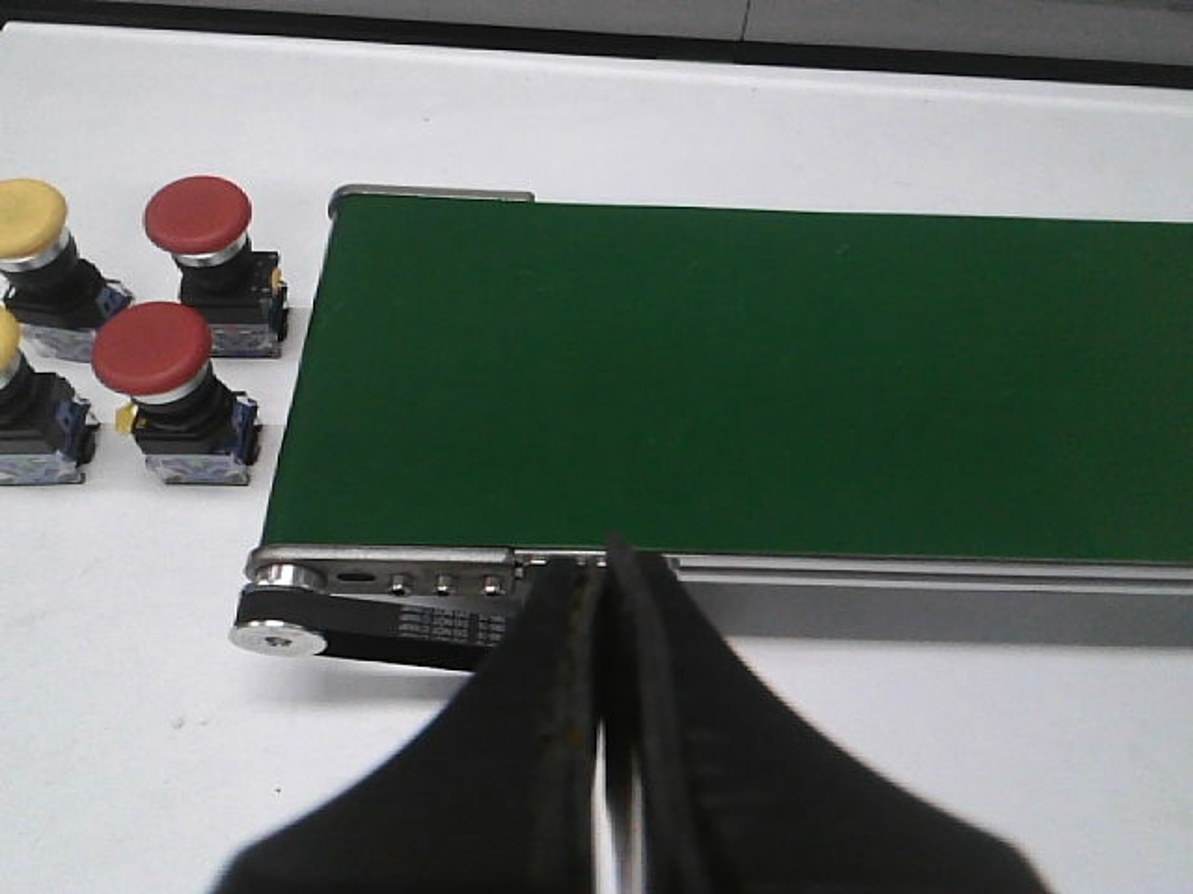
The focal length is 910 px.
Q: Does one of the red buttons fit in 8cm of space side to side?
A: Yes.
